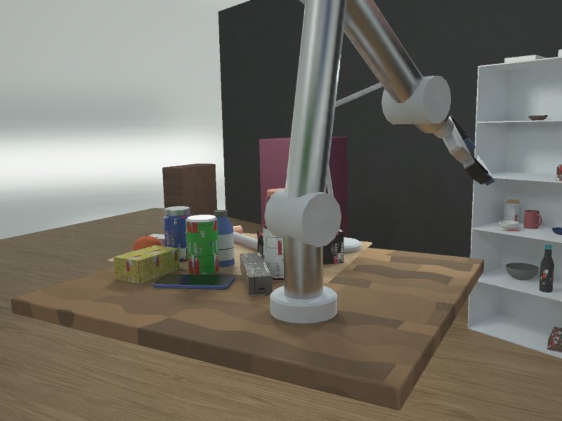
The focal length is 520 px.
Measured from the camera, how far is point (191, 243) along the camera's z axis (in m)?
1.076

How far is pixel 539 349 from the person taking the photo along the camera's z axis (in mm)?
2552

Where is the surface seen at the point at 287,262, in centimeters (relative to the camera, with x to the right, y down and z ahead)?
(1.1, 8.4, 82.8)

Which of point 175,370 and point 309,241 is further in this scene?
point 175,370

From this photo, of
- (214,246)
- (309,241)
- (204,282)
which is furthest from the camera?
(214,246)

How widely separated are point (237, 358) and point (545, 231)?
2.376m

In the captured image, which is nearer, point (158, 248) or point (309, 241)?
point (309, 241)

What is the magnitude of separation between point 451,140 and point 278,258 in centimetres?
41.4

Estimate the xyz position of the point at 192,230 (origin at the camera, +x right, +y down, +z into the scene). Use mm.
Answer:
(-184, 41, 1069)

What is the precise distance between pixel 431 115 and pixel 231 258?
0.531 metres

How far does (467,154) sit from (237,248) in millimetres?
613

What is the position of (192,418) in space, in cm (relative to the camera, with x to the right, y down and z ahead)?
(-34.6, 81.0, 200.8)

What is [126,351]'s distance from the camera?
2.624 meters

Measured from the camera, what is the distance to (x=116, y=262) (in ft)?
3.504

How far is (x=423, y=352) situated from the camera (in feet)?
2.319

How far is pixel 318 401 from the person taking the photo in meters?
2.119

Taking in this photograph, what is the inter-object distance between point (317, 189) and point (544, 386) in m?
1.922

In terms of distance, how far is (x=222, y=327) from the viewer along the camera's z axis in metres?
0.808

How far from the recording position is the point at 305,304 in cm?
80.6

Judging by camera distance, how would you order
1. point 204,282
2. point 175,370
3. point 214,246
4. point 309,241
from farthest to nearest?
point 175,370 → point 214,246 → point 204,282 → point 309,241

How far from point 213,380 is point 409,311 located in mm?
1646

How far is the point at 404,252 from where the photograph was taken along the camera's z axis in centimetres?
126.2
